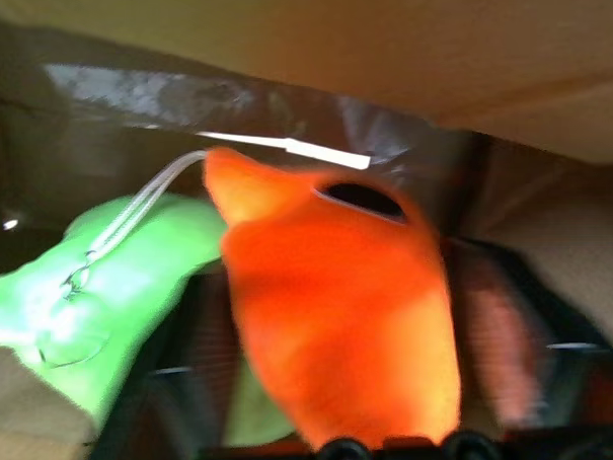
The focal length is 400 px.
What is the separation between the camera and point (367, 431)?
74 mm

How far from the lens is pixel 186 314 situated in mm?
76

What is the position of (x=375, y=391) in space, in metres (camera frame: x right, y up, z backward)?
(0.013, -0.031, -0.076)

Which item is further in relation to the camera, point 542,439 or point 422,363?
point 422,363

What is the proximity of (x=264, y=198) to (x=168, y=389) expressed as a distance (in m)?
0.05

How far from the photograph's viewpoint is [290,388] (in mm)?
75

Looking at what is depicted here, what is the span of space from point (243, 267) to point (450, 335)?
46 mm

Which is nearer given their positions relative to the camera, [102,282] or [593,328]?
[593,328]

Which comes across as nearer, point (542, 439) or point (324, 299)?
point (542, 439)

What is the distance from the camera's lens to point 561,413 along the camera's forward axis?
0.220 ft

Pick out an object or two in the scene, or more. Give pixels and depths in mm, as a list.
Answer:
- green plush toy (129, 283): 104 mm
- orange plush toy (340, 313): 81 mm

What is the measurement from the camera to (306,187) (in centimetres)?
9.6

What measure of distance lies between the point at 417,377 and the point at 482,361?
1.4cm

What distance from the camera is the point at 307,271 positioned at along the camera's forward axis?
0.09 metres

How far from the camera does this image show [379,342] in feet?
0.26

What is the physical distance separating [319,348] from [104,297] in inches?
2.39

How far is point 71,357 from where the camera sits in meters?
0.10

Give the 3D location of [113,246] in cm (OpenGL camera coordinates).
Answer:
(-5.6, -0.5, -11.5)
